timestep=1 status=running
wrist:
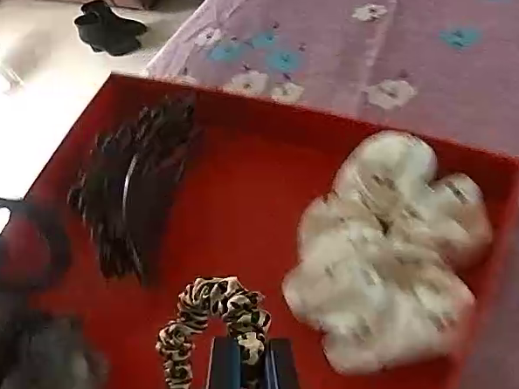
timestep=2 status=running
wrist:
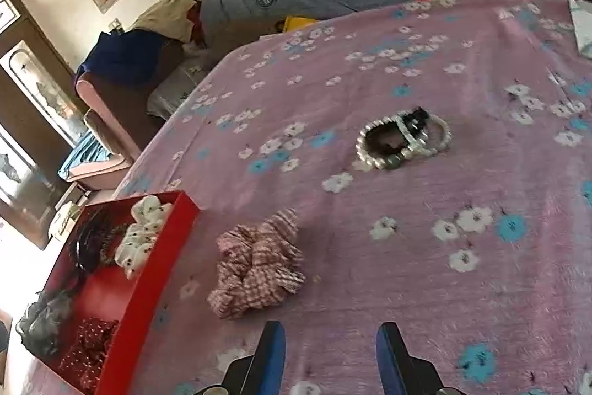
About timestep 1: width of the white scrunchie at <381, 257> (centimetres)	7
